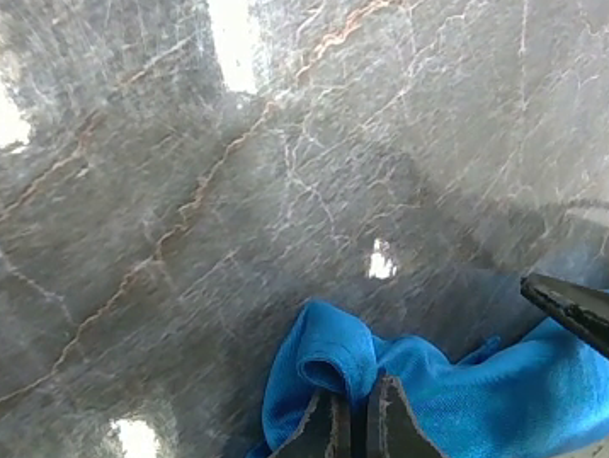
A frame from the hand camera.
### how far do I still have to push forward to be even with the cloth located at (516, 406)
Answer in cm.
About 2.3 centimetres, forward only.

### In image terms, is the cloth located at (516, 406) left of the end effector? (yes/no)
no

